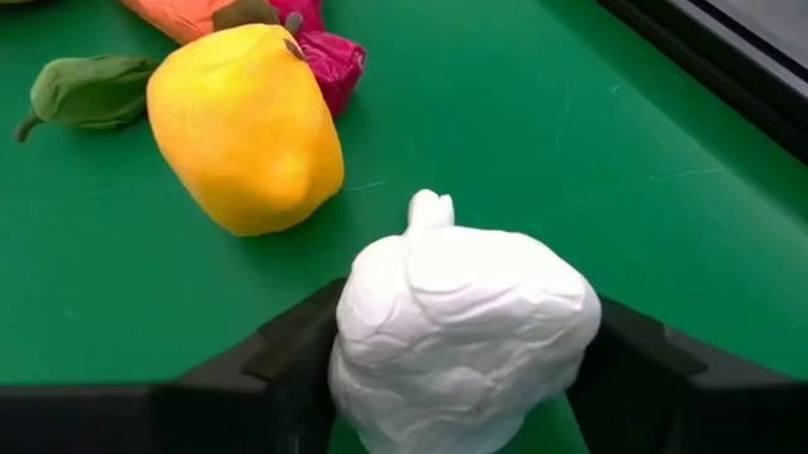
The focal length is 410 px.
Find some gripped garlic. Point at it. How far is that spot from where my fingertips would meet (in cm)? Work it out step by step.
Where the fingertips would meet: pixel (442, 297), depth ≈ 10.9 cm
Gripped garlic: pixel (461, 333), depth ≈ 7.3 cm
Forward = object depth - fingertip depth = 7.3 - 10.9 = -3.6 cm
Right of the fingertips ≈ 0.0 cm
Down from the fingertips ≈ 0.1 cm
Distance = √(forward² + right² + down²) = √((-3.6)² + 0.0² + 0.1²) = 3.6 cm
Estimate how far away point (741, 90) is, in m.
0.156
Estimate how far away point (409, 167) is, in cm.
14.5
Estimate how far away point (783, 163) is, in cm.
14.7
